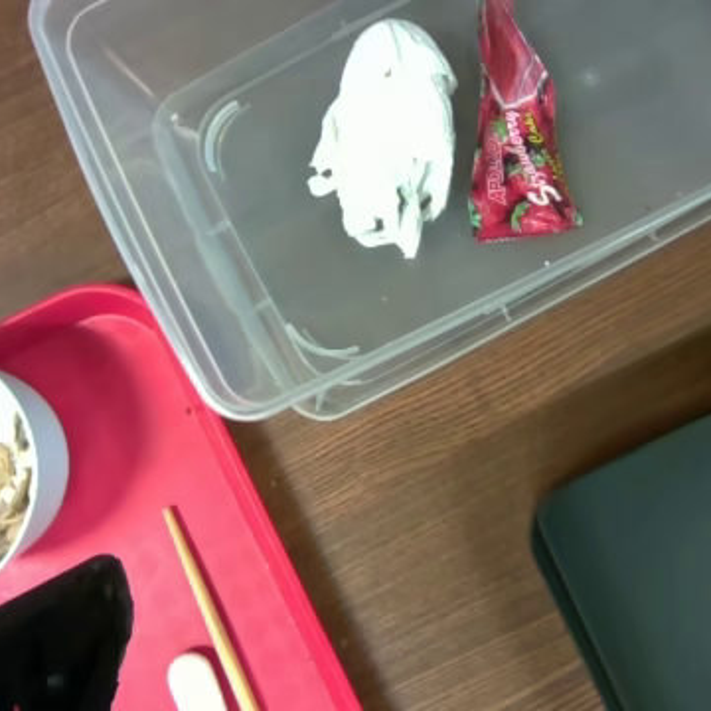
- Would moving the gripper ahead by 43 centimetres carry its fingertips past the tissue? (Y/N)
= Y
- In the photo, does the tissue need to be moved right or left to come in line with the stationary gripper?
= right
